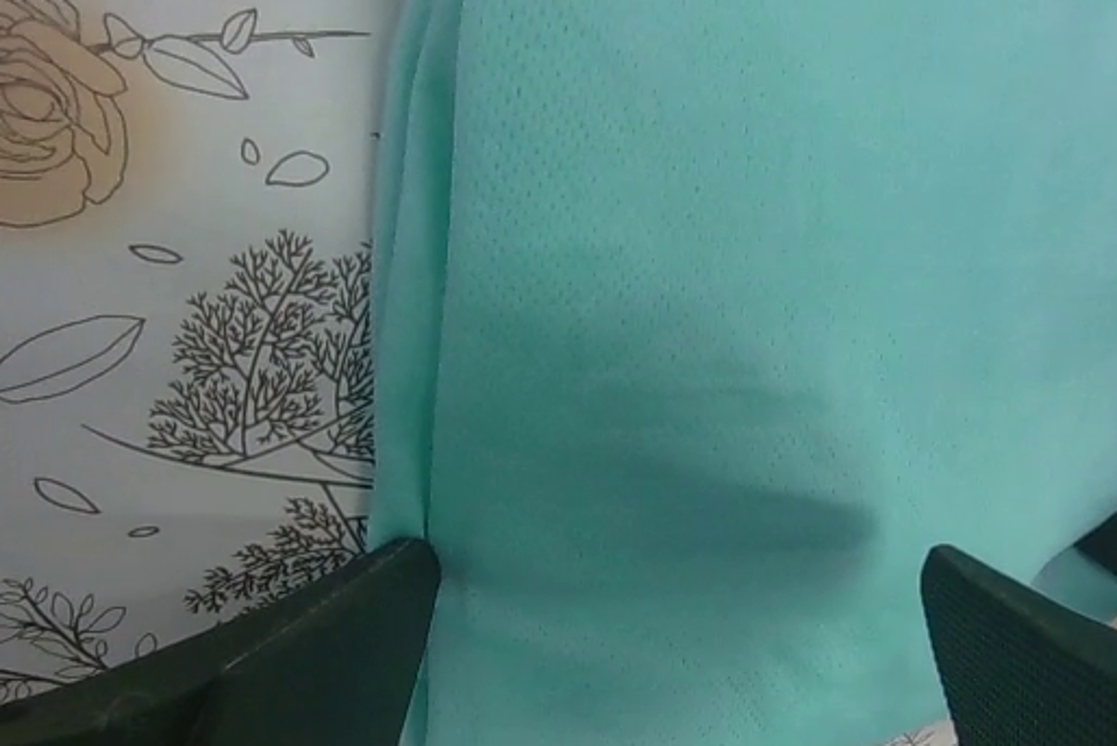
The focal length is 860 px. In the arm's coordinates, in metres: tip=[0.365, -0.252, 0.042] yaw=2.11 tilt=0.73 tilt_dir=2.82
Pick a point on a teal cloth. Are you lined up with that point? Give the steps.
Teal cloth: pixel (813, 255)
Going straight down, the gripper lands at: (652, 547)
Offset right in the image ≈ 0.034 m
Offset up in the image ≈ 0.049 m
Image right, in the arm's axes = (cos(yaw), sin(yaw)) = (cos(2.11), sin(2.11)) = (-0.513, 0.858)
Image up, in the arm's axes = (-sin(yaw), cos(yaw)) = (-0.858, -0.513)
Move = offset right × image right + offset up × image up = 0.034 × (-0.513, 0.858) + 0.049 × (-0.858, -0.513) = (-0.059, 0.004) m
New position = tip + move = (0.365, -0.252) + (-0.059, 0.004) = (0.306, -0.248) m
Length of the move = √((-0.059)² + 0.004²) = 0.059 m
Lined up (within 0.02 m)? 0.059 ≥ 0.02, so no
